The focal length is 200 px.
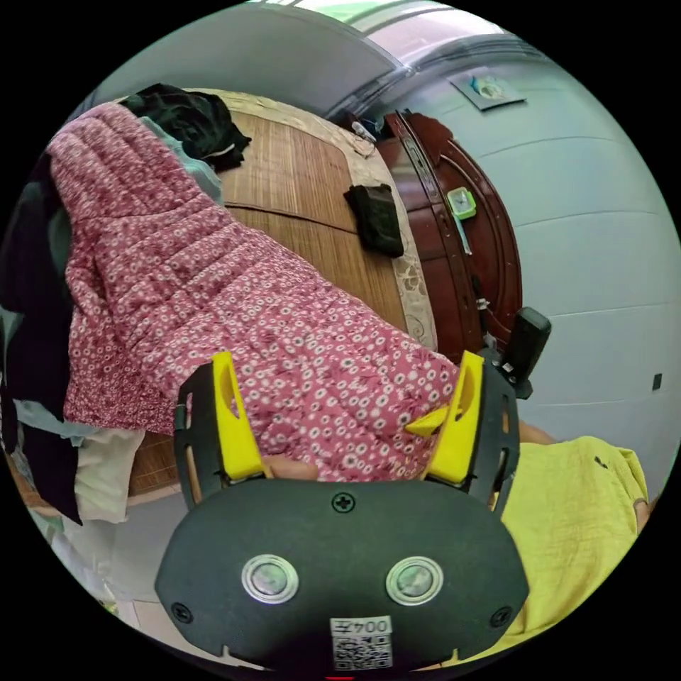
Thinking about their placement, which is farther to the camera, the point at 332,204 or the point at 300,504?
the point at 332,204

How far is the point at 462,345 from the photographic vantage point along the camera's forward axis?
1078 mm

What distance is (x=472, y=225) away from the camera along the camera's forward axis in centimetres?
97.1

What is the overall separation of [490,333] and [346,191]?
1.163 meters

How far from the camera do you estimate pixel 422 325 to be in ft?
3.581

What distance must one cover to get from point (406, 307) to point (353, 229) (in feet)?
1.705

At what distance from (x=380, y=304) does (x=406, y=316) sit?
26.6 centimetres

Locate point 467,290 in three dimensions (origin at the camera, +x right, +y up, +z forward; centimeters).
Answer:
(72.3, 32.9, 101.4)

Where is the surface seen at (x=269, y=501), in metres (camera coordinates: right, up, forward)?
(-0.020, -0.043, 0.043)

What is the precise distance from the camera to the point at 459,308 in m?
1.052

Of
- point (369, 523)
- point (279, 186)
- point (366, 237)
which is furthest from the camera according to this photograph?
point (366, 237)

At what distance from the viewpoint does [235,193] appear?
16.76 inches

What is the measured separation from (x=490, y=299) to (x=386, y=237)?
780mm

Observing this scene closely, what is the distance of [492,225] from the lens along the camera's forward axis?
90.0cm

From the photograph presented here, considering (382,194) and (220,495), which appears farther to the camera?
(382,194)

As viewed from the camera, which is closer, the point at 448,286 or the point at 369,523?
the point at 369,523

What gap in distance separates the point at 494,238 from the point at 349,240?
94.5cm

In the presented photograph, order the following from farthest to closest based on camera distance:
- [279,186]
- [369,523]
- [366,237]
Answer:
[366,237]
[279,186]
[369,523]

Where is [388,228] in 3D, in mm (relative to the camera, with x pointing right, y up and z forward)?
(213, 558, 840)

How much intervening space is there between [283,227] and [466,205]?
113.0 cm

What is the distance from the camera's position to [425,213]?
1016 mm

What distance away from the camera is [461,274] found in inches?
39.92

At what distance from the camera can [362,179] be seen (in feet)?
2.749
